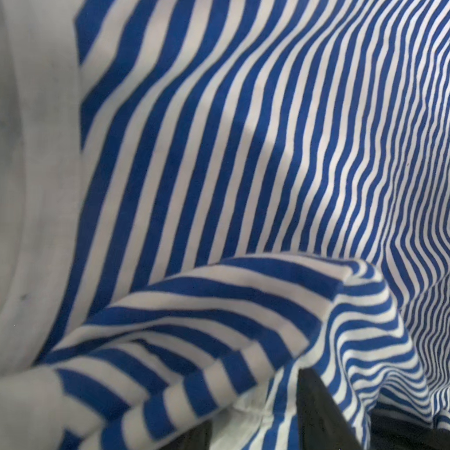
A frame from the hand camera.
### tcp to the striped cloth at 314,110 along the approach axis, how far
(Unit: centimetres) Just the number.
7.0

### Relative to my gripper, is the striped cloth at 314,110 on the left or the right?
right

